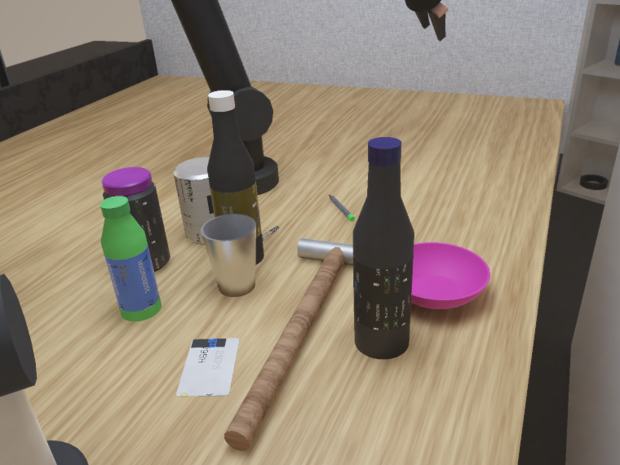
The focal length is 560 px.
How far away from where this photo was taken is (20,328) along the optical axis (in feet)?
1.26

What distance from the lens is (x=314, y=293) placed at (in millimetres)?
656

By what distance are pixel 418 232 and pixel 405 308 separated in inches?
10.54

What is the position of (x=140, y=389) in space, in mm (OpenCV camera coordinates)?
(-174, 161, 571)

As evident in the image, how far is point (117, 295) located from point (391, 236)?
33.9 centimetres

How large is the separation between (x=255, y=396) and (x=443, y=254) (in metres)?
0.32

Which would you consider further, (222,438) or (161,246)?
(161,246)

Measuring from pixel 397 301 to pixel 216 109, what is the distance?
31.0 centimetres

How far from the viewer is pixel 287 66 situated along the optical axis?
1536mm

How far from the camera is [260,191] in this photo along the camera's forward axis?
944 mm

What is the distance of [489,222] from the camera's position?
82.9 centimetres

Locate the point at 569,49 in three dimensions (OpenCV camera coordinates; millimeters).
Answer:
(575, -407, 1246)

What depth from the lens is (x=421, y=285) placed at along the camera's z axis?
69.3 cm

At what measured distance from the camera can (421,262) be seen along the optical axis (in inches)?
28.31

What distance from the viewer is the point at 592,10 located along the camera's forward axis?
2100 millimetres

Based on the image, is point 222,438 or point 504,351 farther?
point 504,351

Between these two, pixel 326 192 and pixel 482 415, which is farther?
pixel 326 192

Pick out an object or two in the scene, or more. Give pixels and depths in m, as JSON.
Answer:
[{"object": "bottle", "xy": [383, 258], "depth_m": 0.527}, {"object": "bowl", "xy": [446, 276], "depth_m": 0.707}, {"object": "cup", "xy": [232, 253], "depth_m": 0.659}, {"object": "hammer", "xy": [289, 340], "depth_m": 0.586}]
